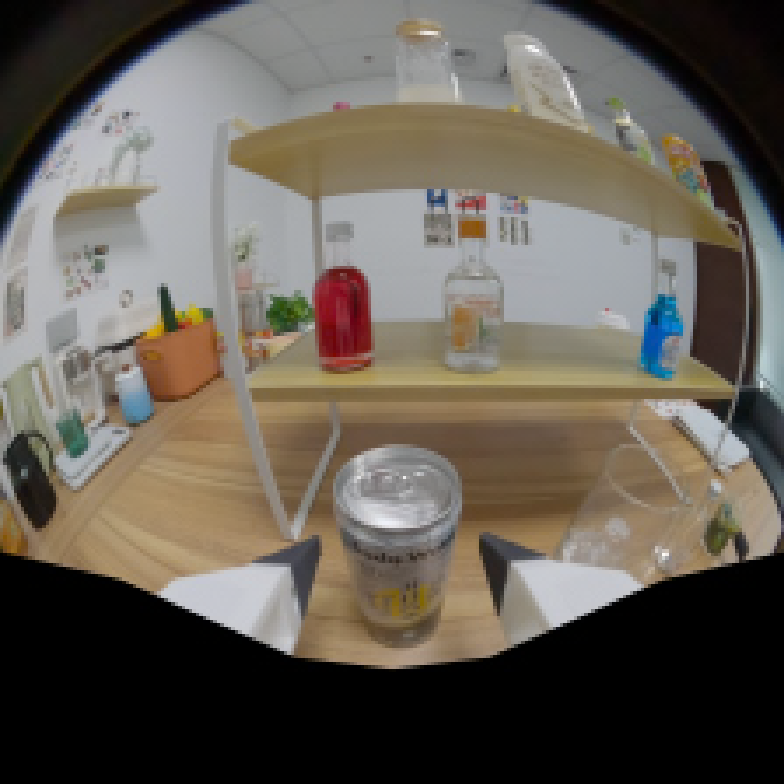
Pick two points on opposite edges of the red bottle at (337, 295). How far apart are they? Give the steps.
Physical size ≈ 3.6 cm
Opposite edges: (313, 295), (369, 295)
Size in the image = 369 - 313 = 56 px
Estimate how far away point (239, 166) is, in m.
0.147
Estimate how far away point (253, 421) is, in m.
0.192
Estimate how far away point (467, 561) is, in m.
0.230
